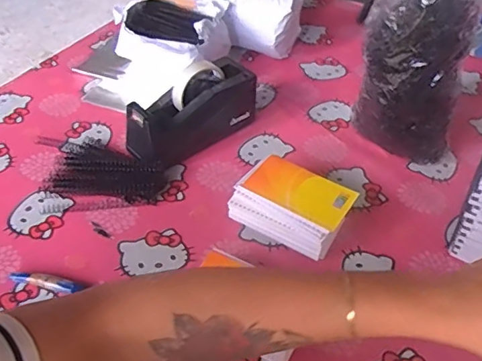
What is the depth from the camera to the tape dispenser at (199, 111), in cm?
74.5
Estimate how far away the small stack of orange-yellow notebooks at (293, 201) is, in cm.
64.1
